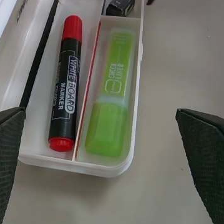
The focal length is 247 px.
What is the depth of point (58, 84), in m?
0.181
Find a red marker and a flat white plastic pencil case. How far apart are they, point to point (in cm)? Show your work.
Red marker: pixel (63, 83), depth: about 17.9 cm
Flat white plastic pencil case: pixel (36, 33), depth: about 22.2 cm
Gap across the image: about 5.6 cm
Depth gap = 22.2 - 17.9 = 4.3 cm
Total distance = sqrt(gap across the image^2 + depth gap^2) = sqrt(5.6^2 + 4.3^2) = 7.1 cm
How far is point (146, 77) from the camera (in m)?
0.198
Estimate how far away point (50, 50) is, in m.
0.218
